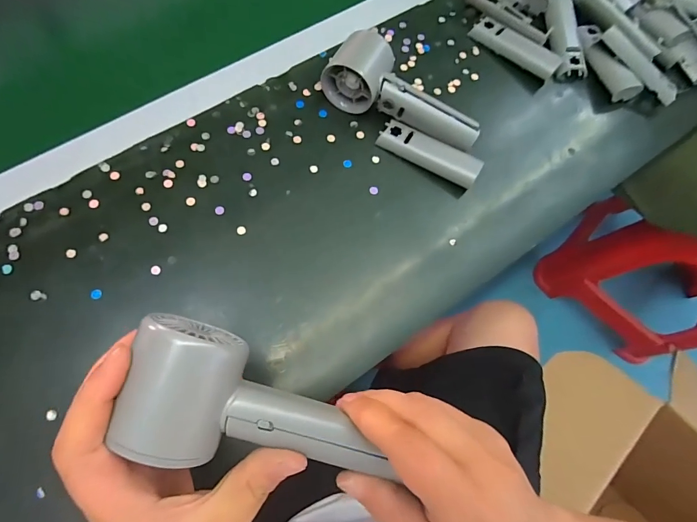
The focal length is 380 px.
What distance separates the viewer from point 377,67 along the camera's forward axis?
368 mm

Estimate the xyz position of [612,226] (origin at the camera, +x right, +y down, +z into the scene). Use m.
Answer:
(0.720, -0.097, 1.111)

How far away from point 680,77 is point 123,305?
0.665m

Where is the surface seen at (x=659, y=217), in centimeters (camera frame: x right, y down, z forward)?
(63.1, -9.0, 83.4)

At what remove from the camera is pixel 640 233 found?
40.81 inches

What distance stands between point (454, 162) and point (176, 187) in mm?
271

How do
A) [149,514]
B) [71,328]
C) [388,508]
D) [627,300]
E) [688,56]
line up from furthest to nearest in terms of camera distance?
[627,300], [688,56], [71,328], [388,508], [149,514]

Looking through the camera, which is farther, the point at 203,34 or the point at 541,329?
the point at 541,329

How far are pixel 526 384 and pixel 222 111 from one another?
0.514 meters

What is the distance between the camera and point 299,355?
324 mm

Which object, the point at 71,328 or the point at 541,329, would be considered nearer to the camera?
the point at 71,328

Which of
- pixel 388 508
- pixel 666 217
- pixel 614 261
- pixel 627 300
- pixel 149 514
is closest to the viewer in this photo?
pixel 149 514

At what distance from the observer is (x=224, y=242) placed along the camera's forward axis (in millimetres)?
340

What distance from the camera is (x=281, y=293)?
0.344 meters

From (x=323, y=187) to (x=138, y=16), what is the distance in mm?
563

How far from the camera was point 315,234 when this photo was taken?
0.360 meters

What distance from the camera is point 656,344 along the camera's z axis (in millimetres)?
1110

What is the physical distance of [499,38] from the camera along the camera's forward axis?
0.452 metres

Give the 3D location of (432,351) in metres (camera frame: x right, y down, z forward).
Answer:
(0.154, 0.171, 0.732)

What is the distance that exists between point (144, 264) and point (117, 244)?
0.113 ft

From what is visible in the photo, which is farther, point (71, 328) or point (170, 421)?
point (71, 328)

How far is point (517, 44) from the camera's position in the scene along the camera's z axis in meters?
0.448

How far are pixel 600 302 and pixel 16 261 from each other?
133.6 centimetres
